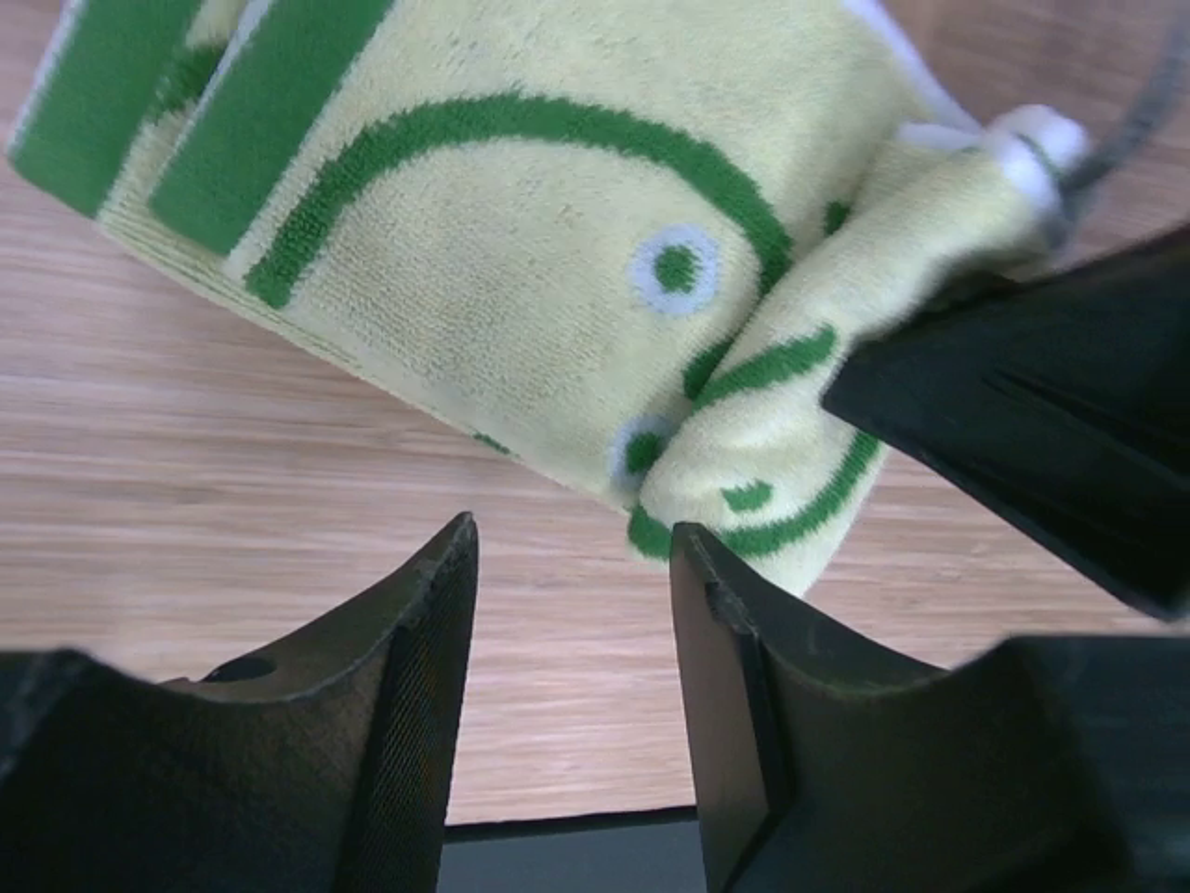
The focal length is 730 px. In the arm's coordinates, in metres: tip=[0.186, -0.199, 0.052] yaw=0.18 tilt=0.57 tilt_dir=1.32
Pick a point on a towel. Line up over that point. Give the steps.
Towel: at (608, 231)
Going straight down, the gripper lands at: (551, 486)
Offset right in the picture ≈ 0.013 m
Offset up in the picture ≈ 0.059 m
Picture right, in the arm's axes = (cos(yaw), sin(yaw)) = (cos(0.18), sin(0.18)) = (0.984, 0.179)
Picture up, in the arm's axes = (-sin(yaw), cos(yaw)) = (-0.179, 0.984)
Move = offset right × picture right + offset up × picture up = 0.013 × (0.984, 0.179) + 0.059 × (-0.179, 0.984) = (0.002, 0.060) m
New position = tip + move = (0.186, -0.199) + (0.002, 0.060) = (0.188, -0.139) m
Distance to move = √(0.002² + 0.060²) = 0.060 m
Lined up before the move (within 0.02 m)? 0.060 ≥ 0.02, so no
